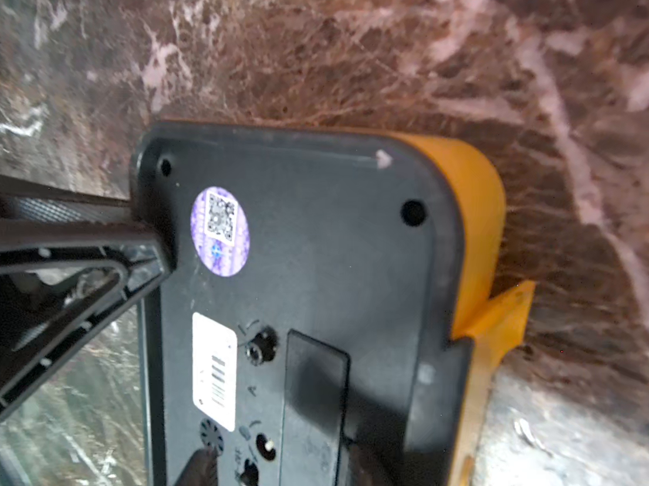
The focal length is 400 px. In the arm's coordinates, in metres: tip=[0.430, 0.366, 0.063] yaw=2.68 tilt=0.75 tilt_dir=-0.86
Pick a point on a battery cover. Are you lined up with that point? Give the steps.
Battery cover: at (315, 413)
Where the gripper would land if lowered straight down: (303, 445)
Error right in the image ~ 0.003 m
Error up in the image ~ 0.009 m
Image right, in the arm's axes = (cos(yaw), sin(yaw)) = (cos(2.68), sin(2.68)) = (-0.895, 0.445)
Image up, in the arm's axes = (-sin(yaw), cos(yaw)) = (-0.445, -0.895)
Move = error right * image right + error up * image up = 0.003 * (-0.895, 0.445) + 0.009 * (-0.445, -0.895) = (-0.007, -0.007) m
New position = tip + move = (0.430, 0.366) + (-0.007, -0.007) = (0.423, 0.359) m
Length of the move = sqrt((-0.007)**2 + (-0.007)**2) = 0.010 m
Lined up (within 0.02 m)? 0.010 < 0.02, so yes
